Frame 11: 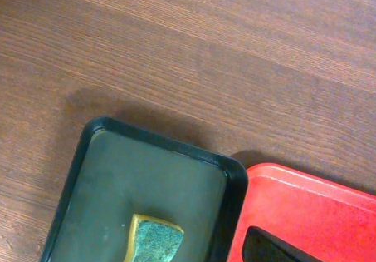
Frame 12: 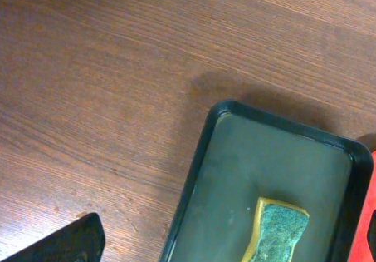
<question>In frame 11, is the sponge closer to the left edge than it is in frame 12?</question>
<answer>Yes.</answer>
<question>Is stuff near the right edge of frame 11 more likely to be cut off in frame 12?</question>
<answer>Yes.</answer>
